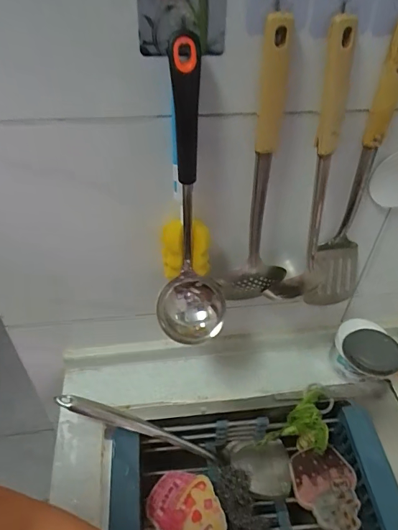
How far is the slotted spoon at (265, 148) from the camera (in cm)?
44.9
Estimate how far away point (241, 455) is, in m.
0.567
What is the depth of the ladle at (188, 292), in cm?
42.9
